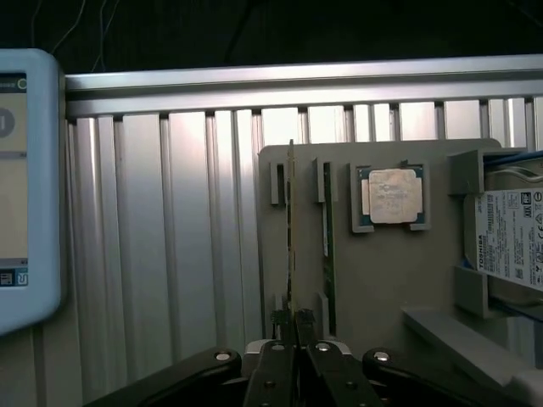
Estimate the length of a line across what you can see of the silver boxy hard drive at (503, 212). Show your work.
Actual size ≈ 9.9 cm
Endpoints: (503, 158), (503, 300)
Size in pixels = 300 − 158 = 142 px
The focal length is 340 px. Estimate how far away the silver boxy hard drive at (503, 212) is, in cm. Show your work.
Depth = focal length × actual size ÷ size in pixels = 340 × 9.9 ÷ 142 = 23.7 cm
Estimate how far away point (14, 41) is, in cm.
114.3
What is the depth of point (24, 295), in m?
0.25
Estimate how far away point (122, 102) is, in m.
0.29
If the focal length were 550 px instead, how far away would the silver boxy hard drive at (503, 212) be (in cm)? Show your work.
Depth = focal length × actual size ÷ size in pixels = 550 × 9.9 ÷ 142 = 38.3 cm
